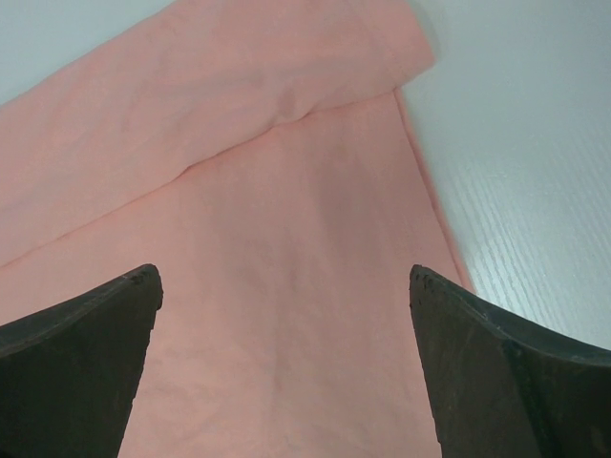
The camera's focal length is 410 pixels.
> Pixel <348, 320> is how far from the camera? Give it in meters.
0.244 m
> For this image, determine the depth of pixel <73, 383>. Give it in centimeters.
9.1 cm
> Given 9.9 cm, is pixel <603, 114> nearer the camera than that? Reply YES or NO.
NO
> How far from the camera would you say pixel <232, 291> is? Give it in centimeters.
26.3 cm
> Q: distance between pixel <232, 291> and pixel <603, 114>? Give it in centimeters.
22.6 cm
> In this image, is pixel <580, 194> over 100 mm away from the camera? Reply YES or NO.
YES
